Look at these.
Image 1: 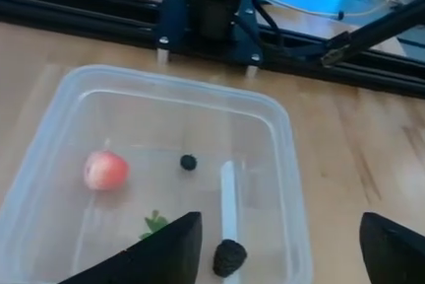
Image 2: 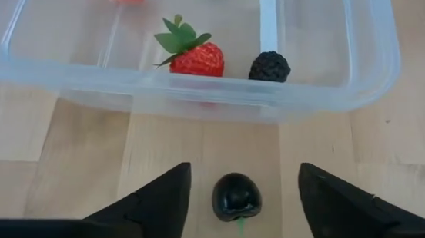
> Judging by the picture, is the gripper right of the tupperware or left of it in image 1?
right
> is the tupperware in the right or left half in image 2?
right
